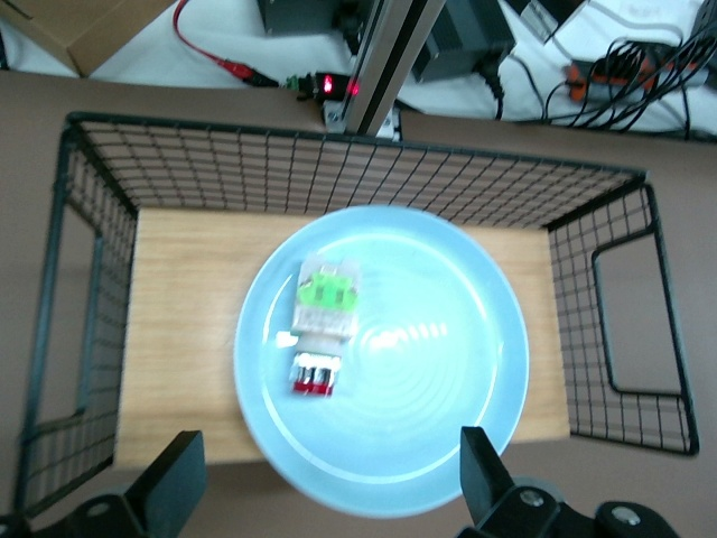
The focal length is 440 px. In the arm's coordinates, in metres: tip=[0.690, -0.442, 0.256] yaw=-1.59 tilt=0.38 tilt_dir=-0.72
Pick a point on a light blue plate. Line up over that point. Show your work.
Light blue plate: at (434, 364)
Spot straight below the gripper: (305, 411)
Gap right in the image: about 0.085 m
Gap up in the image: about 0.025 m
Image right, in the arm's axes = (cos(yaw), sin(yaw)) = (cos(-1.59), sin(-1.59)) = (-0.019, -1.000)
Image up, in the arm's axes = (-sin(yaw), cos(yaw)) = (1.000, -0.019)
Move = gap right * image right + gap up * image up = 0.085 * (-0.019, -1.000) + 0.025 * (1.000, -0.019) = (0.023, -0.085) m
New position = tip + move = (0.690, -0.442) + (0.023, -0.085) = (0.713, -0.527) m
Distance to move = sqrt(0.023^2 + (-0.085)^2) = 0.088 m
Lined up before moving (within 0.02 m)? 0.088 >= 0.02, so no
